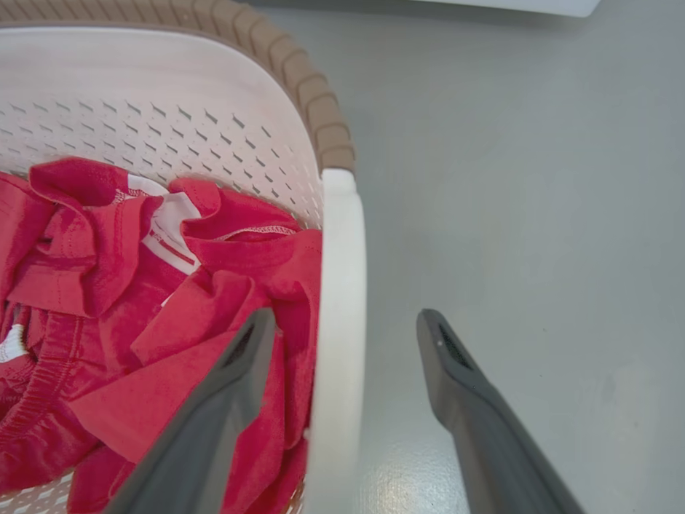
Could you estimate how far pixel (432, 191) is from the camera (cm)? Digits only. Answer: 21.5
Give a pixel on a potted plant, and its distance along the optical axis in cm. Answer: Not visible
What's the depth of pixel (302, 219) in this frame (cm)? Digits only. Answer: 19.7
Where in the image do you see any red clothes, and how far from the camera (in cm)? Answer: (114, 302), 19.2 cm
